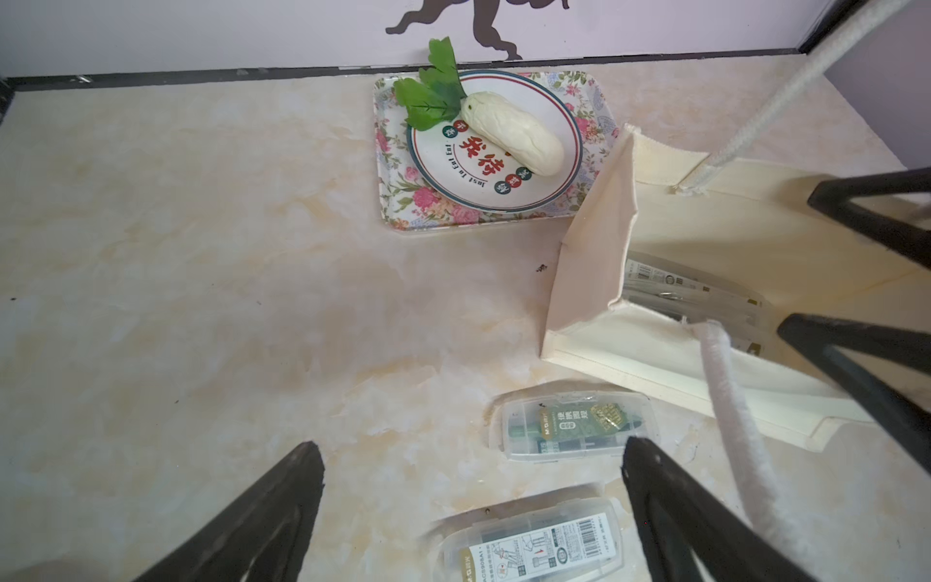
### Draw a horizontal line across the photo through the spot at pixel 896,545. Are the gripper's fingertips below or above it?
In the photo, the gripper's fingertips are above the spot at pixel 896,545.

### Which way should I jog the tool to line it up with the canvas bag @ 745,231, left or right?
Right, no doubt.

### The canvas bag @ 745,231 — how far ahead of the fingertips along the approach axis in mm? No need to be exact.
174 mm more.

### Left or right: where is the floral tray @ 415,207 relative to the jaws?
Going by the photo, left.

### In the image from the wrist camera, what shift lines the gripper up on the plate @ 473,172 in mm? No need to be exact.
Approximately 5 mm to the right and 24 mm up.

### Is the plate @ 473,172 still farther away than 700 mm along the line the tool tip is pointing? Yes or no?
no

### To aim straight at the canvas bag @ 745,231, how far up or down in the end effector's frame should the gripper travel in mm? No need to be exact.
Offset is 7 mm up.

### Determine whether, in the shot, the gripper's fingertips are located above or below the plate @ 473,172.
In the shot, the gripper's fingertips are below the plate @ 473,172.

